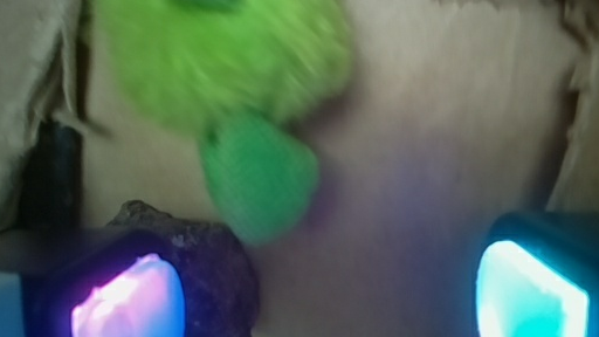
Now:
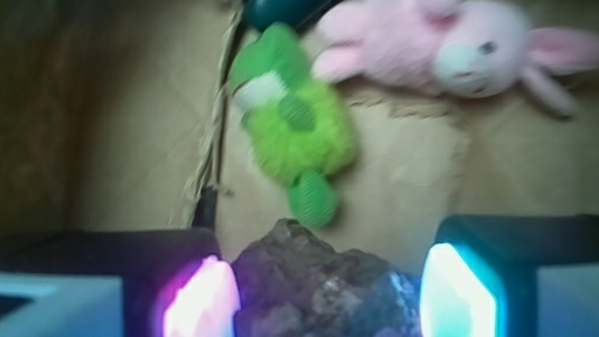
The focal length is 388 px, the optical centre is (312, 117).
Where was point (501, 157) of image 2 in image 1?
out of view
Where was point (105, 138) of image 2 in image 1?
out of view
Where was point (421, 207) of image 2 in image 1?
[476, 188]
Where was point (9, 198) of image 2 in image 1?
out of view
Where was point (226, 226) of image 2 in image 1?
[102, 191]
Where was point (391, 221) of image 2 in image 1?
[413, 209]
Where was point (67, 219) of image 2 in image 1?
out of view
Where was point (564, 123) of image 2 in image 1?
out of view
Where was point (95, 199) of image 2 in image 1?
out of view
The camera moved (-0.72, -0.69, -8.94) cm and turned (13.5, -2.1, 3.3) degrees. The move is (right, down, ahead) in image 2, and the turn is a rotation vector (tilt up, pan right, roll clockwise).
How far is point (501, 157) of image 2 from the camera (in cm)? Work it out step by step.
Same point in image 1: out of view, so can't triangulate
Depth ≈ 16.1 cm
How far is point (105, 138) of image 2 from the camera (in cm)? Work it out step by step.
Same point in image 1: out of view, so can't triangulate
Depth ≈ 19.0 cm
